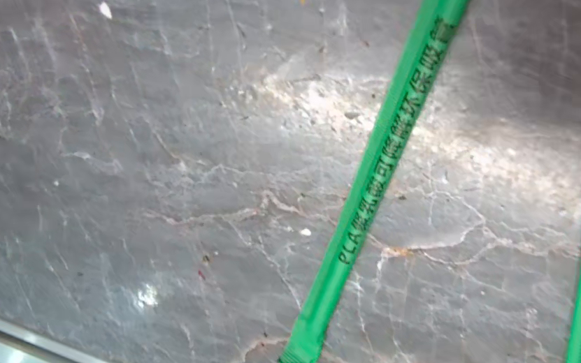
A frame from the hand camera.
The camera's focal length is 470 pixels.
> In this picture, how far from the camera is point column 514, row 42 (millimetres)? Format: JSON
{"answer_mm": 119}
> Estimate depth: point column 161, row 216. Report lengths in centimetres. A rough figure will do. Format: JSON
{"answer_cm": 21}
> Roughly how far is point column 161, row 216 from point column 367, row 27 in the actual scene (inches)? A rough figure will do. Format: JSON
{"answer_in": 5}
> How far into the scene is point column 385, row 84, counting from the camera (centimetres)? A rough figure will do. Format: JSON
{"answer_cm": 14}
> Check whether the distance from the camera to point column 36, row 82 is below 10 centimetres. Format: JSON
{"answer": false}
